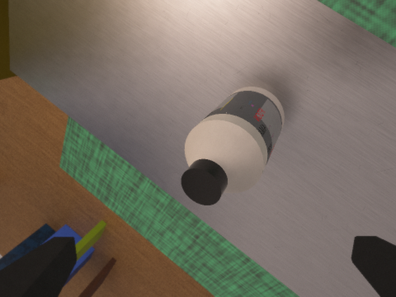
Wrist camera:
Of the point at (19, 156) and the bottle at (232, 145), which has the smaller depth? bottle at (232, 145)
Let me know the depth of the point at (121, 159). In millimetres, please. 408
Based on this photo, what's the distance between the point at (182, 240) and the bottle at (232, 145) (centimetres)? 29.6
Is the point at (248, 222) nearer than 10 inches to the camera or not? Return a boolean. False
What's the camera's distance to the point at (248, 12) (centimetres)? 24.1
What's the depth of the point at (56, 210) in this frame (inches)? 90.3
